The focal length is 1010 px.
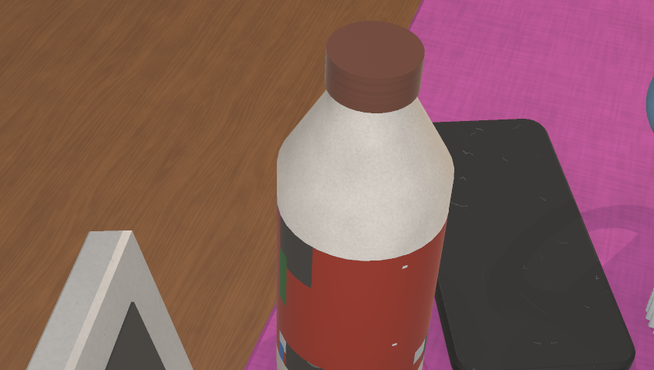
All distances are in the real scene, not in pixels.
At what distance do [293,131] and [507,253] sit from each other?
0.151 meters

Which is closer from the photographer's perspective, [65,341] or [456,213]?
[65,341]

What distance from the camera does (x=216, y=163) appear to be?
1557 mm

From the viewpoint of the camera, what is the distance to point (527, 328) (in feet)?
1.365

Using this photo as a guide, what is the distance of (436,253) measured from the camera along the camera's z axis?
0.344m

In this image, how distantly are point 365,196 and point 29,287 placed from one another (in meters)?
1.136

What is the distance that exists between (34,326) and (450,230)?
0.977 meters

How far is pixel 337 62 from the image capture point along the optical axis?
0.981ft

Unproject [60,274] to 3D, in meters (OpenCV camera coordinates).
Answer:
(-0.366, 0.123, 1.380)

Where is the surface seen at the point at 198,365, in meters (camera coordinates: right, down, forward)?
(-0.163, 0.230, 1.278)

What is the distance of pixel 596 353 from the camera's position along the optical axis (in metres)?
0.408

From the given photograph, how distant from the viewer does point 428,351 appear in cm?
41.6

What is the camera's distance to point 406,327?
359 millimetres

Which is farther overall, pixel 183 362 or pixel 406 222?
pixel 406 222

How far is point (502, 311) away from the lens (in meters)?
0.422

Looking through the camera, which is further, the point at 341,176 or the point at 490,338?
the point at 490,338

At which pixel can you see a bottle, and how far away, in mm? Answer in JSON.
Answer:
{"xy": [361, 210], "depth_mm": 315}

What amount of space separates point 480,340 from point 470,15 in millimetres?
250
